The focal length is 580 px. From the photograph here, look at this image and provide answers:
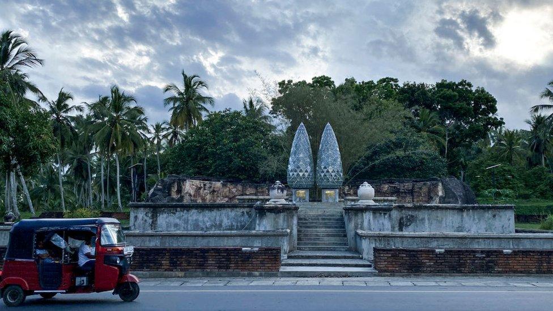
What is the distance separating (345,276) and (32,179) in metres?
63.4

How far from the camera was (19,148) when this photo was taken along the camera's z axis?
72.9 ft

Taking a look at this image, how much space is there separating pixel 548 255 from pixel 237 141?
28.4 m

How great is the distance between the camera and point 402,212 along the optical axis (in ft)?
81.3

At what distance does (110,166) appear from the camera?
237 ft

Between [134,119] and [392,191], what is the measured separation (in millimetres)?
28087

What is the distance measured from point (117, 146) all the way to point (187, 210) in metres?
24.8

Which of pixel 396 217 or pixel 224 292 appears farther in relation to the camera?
pixel 396 217

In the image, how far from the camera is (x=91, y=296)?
12828 millimetres

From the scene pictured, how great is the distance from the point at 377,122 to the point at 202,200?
579 inches

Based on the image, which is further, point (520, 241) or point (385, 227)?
point (385, 227)

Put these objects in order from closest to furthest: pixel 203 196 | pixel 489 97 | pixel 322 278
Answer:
pixel 322 278
pixel 203 196
pixel 489 97

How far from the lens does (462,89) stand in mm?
58000

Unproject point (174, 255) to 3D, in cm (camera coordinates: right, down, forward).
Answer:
(-294, 288, 1681)

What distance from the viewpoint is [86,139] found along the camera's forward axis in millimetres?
53250

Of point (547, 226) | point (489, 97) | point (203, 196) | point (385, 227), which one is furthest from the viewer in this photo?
point (489, 97)

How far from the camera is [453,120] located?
189 ft

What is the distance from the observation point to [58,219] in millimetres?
11992

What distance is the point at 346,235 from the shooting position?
2275 cm

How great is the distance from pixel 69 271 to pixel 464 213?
17.9 metres

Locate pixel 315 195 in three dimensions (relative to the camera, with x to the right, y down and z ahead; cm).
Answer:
(242, 247, 3569)

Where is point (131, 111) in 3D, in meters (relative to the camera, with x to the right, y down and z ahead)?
(-12.70, -3.83, 51.00)

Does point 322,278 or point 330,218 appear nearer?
point 322,278
